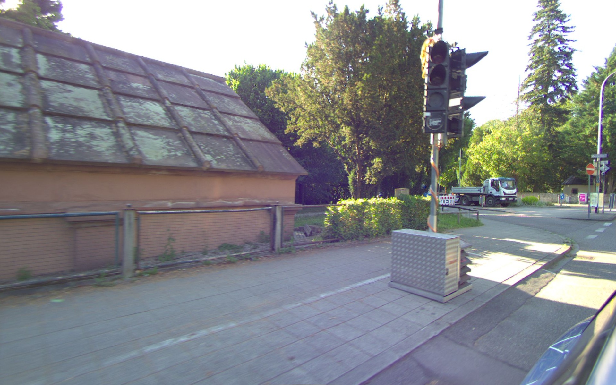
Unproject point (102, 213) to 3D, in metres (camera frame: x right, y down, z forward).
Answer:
(-3.28, 0.38, 5.18)

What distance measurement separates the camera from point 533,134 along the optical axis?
41.7 m

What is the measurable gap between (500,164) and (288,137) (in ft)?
109

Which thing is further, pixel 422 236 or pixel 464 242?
pixel 422 236

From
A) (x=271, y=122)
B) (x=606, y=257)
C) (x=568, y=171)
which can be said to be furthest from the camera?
(x=568, y=171)

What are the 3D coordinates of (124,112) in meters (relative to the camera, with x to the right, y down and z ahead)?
(-3.66, -1.50, 6.51)

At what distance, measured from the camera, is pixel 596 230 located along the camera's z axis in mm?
12040

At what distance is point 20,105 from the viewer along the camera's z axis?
205 inches

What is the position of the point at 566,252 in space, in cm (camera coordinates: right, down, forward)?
(615, 143, 747)

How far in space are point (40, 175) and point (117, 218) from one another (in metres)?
1.54

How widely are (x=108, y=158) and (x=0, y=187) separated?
1373 mm

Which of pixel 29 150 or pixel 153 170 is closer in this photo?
pixel 29 150

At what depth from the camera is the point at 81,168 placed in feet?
16.6

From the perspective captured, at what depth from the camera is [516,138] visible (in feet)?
141

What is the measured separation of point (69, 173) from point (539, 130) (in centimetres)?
5222

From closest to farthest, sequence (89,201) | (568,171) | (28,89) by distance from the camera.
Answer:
(89,201), (28,89), (568,171)

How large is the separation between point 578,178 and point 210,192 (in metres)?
56.6

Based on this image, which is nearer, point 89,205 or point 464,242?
point 89,205

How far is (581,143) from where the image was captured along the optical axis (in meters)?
38.4

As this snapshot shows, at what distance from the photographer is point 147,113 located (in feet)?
22.6

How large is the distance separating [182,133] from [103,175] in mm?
1952

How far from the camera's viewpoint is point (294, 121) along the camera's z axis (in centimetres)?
1194

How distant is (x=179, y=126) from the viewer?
6.97 meters
